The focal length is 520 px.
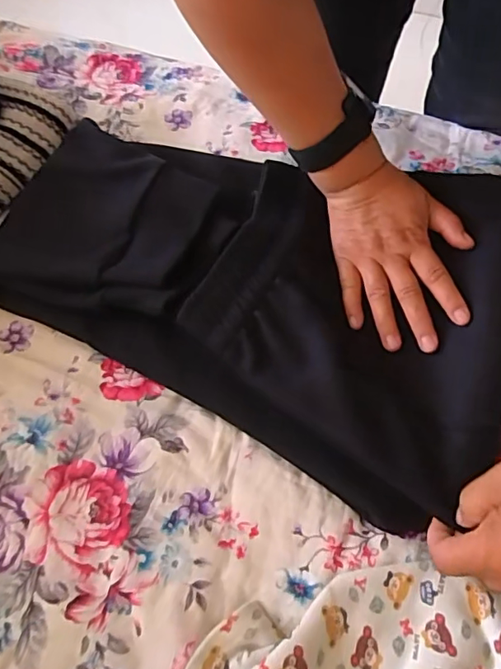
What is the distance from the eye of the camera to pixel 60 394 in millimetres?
457

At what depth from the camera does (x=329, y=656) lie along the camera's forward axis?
1.144 ft

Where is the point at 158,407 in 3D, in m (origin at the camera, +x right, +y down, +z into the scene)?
(-0.071, 0.056, 0.439)

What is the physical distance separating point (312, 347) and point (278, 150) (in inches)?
9.52

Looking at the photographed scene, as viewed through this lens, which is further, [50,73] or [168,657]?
[50,73]

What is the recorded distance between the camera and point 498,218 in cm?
43.4

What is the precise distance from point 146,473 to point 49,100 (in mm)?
405

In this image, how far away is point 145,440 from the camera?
0.426m

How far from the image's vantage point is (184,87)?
0.612 meters

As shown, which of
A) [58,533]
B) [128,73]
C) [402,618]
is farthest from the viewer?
[128,73]

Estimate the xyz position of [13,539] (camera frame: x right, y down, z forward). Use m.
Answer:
(-0.169, 0.147, 0.418)

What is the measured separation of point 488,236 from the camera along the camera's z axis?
42.9 cm

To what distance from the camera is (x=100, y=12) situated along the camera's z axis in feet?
6.911

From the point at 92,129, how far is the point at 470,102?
0.380m

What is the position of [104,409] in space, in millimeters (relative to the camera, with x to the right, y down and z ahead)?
(-115, 58, 447)

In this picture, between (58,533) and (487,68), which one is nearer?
(58,533)

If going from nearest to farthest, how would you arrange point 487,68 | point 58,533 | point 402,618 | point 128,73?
point 402,618
point 58,533
point 487,68
point 128,73

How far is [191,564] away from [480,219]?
0.360 m

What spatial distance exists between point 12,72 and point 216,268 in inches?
17.32

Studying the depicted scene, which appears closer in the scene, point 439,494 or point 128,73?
point 439,494

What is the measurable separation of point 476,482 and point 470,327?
0.129 m

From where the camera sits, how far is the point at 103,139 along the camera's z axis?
51.0 cm

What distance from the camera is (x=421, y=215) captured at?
1.401ft
